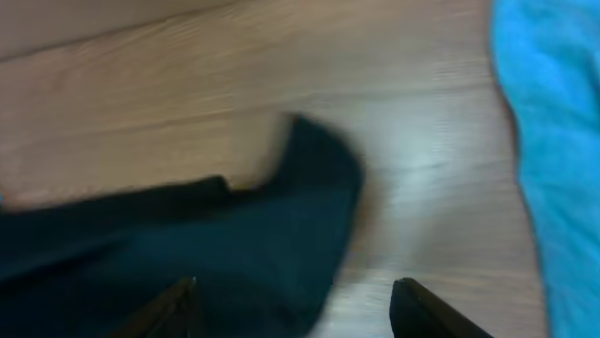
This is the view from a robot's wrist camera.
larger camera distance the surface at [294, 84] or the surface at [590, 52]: the surface at [294, 84]
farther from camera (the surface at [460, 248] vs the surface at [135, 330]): the surface at [460, 248]
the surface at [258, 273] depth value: 39.8 cm
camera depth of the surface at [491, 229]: 36.4 cm
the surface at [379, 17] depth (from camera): 42.0 cm
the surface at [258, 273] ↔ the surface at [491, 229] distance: 26.5 cm
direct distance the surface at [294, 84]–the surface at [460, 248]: 28.2 cm
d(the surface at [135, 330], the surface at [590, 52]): 41.2 cm
